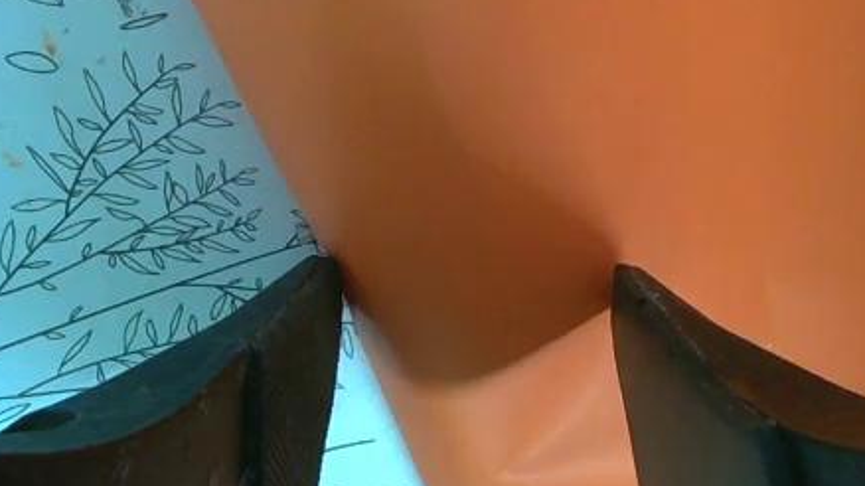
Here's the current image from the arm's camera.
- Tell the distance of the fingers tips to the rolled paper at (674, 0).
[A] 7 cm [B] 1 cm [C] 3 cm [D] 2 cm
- A
